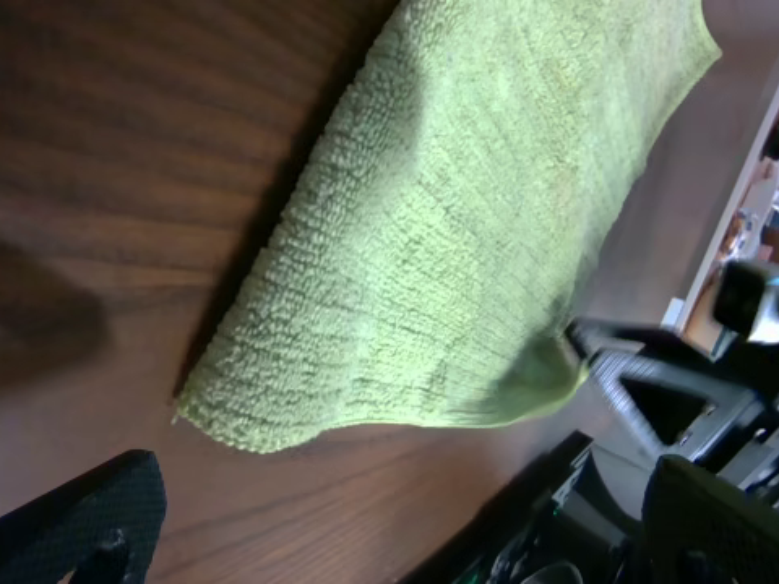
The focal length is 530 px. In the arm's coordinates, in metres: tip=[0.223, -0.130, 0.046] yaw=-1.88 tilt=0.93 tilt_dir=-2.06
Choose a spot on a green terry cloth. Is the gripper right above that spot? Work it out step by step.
Green terry cloth: pixel (391, 323)
Where the gripper would land: (188, 342)
Offset right in the picture ≈ 0.066 m
Offset up in the picture ≈ -0.029 m (measured in the arm's xy plane; from this camera angle, the point appears above the landing spot)
Picture right, in the arm's axes = (cos(yaw), sin(yaw)) = (cos(-1.88), sin(-1.88)) = (-0.304, -0.953)
Picture up, in the arm's axes = (-sin(yaw), cos(yaw)) = (0.953, -0.304)
Move = offset right × picture right + offset up × picture up = 0.066 × (-0.304, -0.953) + (-0.029) × (0.953, -0.304) = (-0.048, -0.054) m
New position = tip + move = (0.223, -0.130) + (-0.048, -0.054) = (0.175, -0.184) m
Distance to move = √((-0.048)² + (-0.054)²) = 0.072 m
Lined up (within 0.02 m)? 0.072 ≥ 0.02, so no
